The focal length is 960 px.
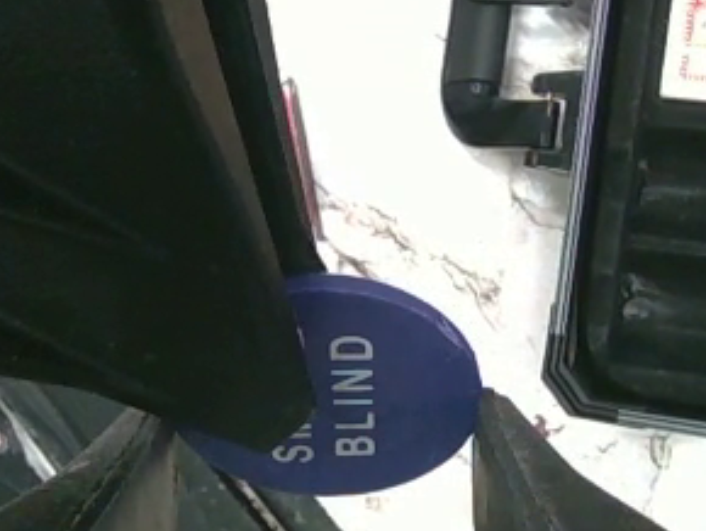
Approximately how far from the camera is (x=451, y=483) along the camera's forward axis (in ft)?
1.274

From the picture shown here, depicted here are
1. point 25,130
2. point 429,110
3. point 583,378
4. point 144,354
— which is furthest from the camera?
point 429,110

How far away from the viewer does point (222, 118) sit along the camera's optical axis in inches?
3.83

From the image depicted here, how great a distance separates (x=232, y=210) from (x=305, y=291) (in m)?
0.031

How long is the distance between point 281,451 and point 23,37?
83mm

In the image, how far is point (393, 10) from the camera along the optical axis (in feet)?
1.313

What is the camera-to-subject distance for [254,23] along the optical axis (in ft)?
0.374

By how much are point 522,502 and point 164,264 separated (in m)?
0.045

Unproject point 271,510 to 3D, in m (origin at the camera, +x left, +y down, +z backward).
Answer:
(0.036, 0.108, -0.419)

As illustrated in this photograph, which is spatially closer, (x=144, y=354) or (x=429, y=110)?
(x=144, y=354)

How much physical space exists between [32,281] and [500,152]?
0.299 metres

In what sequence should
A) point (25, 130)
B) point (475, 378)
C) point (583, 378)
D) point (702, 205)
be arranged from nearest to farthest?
point (25, 130) < point (475, 378) < point (583, 378) < point (702, 205)

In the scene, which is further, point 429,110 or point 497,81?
point 429,110

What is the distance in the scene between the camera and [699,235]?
344mm

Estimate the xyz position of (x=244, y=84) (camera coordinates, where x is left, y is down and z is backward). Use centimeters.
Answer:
(1.3, -2.2, -11.7)

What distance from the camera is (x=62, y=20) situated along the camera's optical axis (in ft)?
0.275

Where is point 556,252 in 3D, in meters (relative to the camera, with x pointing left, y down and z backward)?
(-0.081, -0.005, -0.377)

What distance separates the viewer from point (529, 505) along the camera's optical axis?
0.310ft

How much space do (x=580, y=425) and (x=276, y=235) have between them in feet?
0.893

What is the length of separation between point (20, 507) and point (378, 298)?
0.172 ft

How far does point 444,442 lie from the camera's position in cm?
14.7

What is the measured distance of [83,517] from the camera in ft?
0.307

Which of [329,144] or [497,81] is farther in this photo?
[329,144]
